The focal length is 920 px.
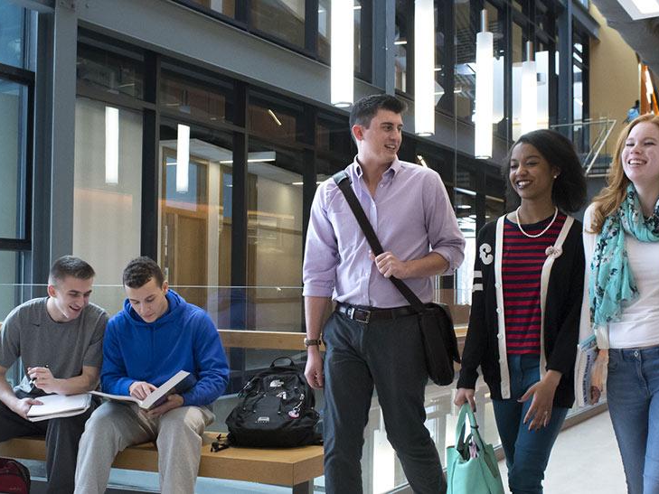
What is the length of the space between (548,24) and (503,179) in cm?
728

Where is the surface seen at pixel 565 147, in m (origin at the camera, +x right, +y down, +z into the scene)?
(0.63, -0.26, 2.48)

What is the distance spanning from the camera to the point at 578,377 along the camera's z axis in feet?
7.60

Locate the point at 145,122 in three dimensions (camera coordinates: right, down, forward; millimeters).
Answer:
(-1573, -1064, 7843)

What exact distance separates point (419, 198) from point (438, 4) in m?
5.32

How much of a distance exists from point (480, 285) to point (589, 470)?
2892 mm

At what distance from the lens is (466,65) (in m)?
6.91

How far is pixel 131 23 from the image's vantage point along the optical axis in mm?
7257

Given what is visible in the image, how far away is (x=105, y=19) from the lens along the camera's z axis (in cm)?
703

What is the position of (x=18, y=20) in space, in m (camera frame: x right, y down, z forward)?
(-2.35, -1.72, 6.93)

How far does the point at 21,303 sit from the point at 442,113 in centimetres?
337

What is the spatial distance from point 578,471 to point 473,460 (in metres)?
2.83

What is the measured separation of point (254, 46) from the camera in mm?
8499

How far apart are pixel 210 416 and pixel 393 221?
1.18 meters

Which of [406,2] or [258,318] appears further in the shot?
[406,2]

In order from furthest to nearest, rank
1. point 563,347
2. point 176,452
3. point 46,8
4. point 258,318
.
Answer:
point 46,8 → point 258,318 → point 176,452 → point 563,347

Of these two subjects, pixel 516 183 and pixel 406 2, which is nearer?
pixel 516 183

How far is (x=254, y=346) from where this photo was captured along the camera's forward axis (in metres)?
3.71

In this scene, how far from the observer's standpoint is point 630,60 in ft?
33.5

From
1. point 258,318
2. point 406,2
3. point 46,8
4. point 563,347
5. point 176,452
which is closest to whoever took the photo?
point 563,347

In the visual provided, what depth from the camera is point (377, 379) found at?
2.53 metres

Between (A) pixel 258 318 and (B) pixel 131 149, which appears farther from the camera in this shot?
(B) pixel 131 149

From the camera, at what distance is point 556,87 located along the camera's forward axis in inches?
396
